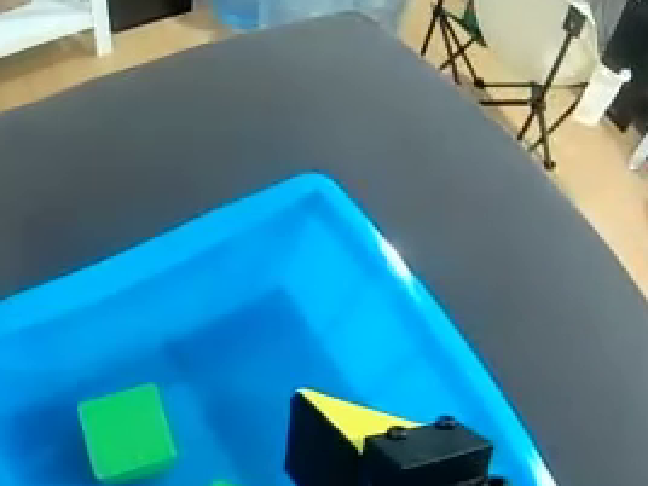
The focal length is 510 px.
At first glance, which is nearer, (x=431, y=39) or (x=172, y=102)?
(x=172, y=102)

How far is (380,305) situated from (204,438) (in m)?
0.087

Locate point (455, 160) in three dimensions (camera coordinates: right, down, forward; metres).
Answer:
(0.092, -0.052, 0.335)

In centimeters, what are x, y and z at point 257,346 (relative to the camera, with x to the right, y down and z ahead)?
(-2.8, 4.5, 22.2)

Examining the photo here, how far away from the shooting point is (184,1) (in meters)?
1.546

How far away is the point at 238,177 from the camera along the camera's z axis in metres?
0.283

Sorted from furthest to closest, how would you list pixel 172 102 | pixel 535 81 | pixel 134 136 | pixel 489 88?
pixel 489 88, pixel 535 81, pixel 172 102, pixel 134 136

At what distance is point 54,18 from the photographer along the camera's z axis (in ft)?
4.059

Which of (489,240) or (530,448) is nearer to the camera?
(530,448)

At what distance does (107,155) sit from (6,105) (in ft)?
4.054

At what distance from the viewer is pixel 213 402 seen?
0.203m

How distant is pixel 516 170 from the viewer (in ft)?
1.140

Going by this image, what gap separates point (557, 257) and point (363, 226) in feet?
0.624

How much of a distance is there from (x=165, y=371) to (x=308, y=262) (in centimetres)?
7.5

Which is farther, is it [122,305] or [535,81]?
[535,81]

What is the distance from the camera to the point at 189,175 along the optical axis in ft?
0.906

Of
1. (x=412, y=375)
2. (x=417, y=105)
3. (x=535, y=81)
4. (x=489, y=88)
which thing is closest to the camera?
(x=412, y=375)

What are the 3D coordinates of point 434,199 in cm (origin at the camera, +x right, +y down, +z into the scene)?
(6.9, -2.5, 31.0)

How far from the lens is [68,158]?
0.263 meters

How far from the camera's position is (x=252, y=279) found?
0.214 metres

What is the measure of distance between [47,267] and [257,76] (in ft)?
0.642

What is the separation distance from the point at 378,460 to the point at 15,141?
279 mm

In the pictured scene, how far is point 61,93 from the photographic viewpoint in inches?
11.45
